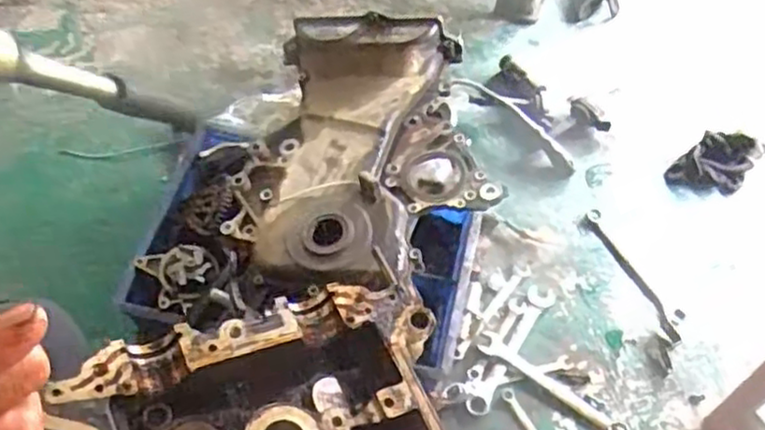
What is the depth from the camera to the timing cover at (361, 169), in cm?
90.3
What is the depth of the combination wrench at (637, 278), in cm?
106.2
